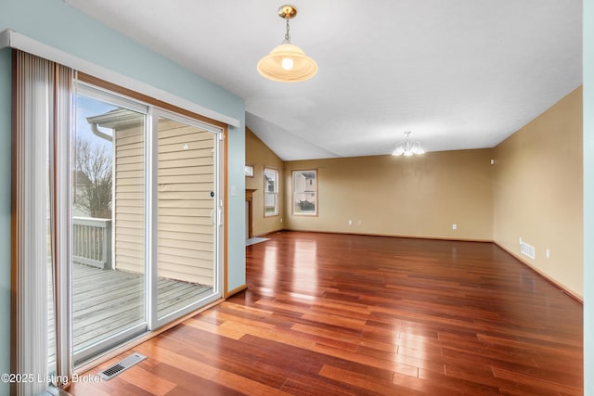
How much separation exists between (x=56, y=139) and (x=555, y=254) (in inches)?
209

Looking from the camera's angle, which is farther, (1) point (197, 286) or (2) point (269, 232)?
(2) point (269, 232)

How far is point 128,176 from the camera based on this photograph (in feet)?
7.71

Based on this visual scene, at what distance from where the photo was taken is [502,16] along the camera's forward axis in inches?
72.6

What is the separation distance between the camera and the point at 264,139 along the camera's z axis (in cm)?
777

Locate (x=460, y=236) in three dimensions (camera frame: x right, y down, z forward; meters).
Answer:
(4.11, 0.96, 7.03)

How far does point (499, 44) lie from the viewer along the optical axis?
2193 mm

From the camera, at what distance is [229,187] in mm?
3182

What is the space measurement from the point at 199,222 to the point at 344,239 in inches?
189

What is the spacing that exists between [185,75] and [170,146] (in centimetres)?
69

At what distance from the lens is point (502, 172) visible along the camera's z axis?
5938 mm

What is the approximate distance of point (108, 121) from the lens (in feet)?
7.10

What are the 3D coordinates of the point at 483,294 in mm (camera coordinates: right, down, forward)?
(2152, 1116, 3238)

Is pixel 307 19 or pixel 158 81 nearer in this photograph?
pixel 307 19

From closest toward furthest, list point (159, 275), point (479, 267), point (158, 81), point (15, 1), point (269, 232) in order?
point (15, 1) → point (158, 81) → point (159, 275) → point (479, 267) → point (269, 232)

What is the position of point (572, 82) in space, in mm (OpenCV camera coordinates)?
(2858, -1205, 2908)

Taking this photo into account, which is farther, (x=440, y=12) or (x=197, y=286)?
(x=197, y=286)

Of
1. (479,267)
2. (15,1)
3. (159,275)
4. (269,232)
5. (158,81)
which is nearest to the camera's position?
(15,1)

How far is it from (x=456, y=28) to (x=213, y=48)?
1830 millimetres

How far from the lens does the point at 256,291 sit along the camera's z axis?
3.36 m

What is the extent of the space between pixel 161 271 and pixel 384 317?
2229 mm

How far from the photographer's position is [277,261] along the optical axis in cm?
481

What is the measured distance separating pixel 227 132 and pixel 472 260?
4657 mm
